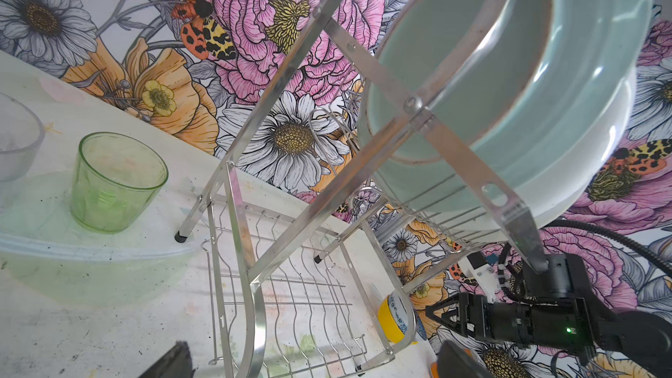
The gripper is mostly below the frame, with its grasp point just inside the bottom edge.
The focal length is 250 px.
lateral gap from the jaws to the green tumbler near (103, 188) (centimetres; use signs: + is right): -21
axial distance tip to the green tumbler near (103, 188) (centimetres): 18
